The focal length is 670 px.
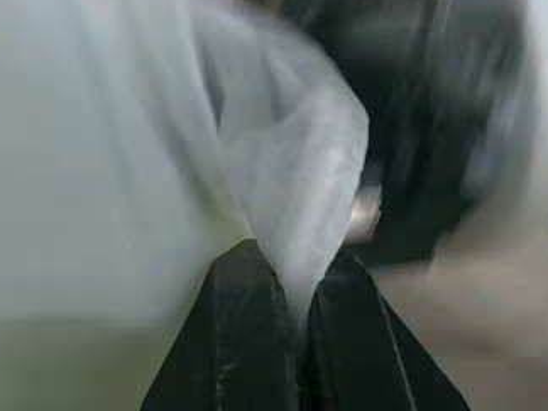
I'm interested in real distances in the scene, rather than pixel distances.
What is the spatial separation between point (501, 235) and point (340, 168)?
0.042m

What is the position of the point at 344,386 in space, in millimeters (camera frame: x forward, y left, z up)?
(64, -7, -17)

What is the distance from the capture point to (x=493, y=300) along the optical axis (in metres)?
0.221

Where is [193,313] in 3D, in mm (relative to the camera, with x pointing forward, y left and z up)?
(71, 9, -12)

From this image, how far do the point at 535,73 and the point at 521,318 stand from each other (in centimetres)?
13.3

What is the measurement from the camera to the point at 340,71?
102 millimetres

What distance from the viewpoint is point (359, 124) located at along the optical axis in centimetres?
9.6

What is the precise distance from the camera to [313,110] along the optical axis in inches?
3.81

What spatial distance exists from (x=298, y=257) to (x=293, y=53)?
4.0cm

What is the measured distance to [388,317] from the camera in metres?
0.071

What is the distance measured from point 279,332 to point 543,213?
0.222ft

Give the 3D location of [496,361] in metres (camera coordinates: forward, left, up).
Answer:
(0.207, -0.067, -0.048)

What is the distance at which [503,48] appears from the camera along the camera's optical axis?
108 millimetres

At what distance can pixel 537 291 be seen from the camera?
0.763 ft

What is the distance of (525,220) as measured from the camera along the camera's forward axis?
0.382 feet

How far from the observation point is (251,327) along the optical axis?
2.69 inches

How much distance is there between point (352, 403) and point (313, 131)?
4.2 centimetres
